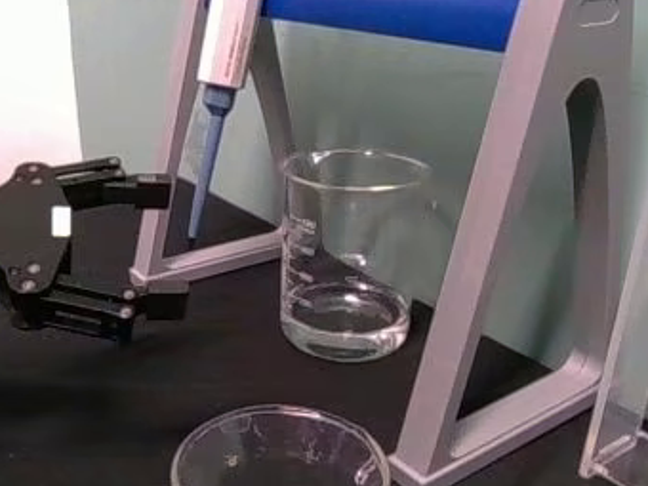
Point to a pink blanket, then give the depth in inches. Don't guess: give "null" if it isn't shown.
null
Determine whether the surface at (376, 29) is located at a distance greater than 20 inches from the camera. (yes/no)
No.
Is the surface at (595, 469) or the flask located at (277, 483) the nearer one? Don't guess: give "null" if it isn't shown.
The flask located at (277, 483).
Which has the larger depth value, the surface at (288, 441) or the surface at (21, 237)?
The surface at (21, 237).
